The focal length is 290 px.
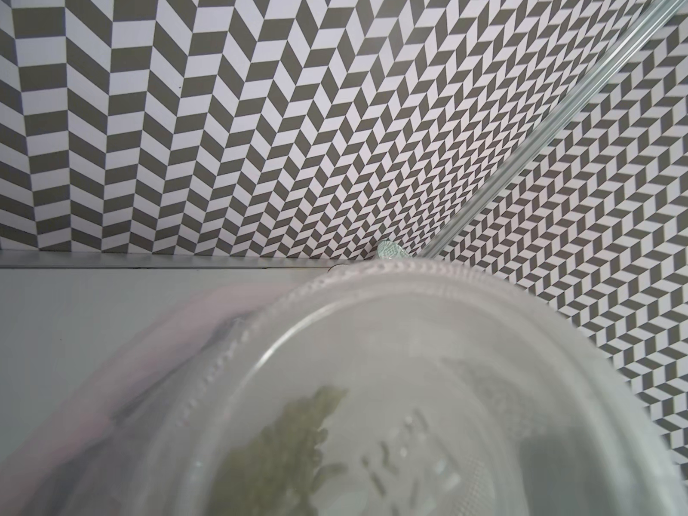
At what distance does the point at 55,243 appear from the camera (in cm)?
39.2

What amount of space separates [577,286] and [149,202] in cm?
73.9

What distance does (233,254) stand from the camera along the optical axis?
528 mm

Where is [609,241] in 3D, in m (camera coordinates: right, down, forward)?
(0.512, -0.032, 0.489)

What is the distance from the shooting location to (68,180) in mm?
347

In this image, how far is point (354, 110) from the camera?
1.297 ft

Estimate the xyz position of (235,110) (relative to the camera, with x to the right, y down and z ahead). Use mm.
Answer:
(-115, -151, 346)

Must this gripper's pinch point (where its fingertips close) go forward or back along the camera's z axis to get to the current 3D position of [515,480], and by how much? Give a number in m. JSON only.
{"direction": "back", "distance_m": 0.030}

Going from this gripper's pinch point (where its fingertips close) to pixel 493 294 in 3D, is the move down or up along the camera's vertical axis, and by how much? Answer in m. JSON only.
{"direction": "up", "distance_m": 0.046}

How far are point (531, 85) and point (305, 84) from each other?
408mm

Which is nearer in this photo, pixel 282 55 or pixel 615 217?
pixel 282 55

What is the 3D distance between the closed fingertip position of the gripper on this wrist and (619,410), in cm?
6.4

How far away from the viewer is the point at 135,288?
0.42 meters

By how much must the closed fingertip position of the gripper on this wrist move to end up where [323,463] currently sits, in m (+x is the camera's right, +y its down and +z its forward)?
(-0.019, -0.010, -0.025)

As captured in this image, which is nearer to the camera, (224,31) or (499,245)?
(224,31)

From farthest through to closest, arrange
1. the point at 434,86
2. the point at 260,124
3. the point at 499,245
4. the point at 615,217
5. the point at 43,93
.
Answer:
1. the point at 499,245
2. the point at 615,217
3. the point at 434,86
4. the point at 260,124
5. the point at 43,93

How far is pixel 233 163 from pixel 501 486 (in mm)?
406

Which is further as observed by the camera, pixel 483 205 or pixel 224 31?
pixel 483 205

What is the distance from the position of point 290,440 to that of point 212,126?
1.162 ft

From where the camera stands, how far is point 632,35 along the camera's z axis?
46.0cm

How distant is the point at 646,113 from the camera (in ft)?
1.49

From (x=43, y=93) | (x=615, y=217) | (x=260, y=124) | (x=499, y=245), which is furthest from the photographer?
(x=499, y=245)

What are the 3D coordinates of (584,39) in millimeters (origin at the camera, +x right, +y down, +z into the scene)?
(401, -344, 443)

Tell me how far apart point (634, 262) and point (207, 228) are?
732mm

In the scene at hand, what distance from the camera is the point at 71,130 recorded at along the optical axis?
1.029ft

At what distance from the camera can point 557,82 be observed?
0.50 m

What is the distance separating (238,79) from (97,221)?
234 millimetres
